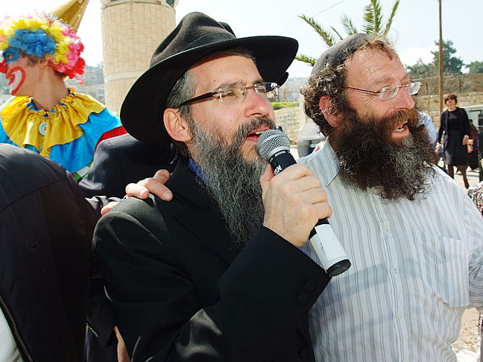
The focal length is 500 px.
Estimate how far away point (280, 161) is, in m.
0.695
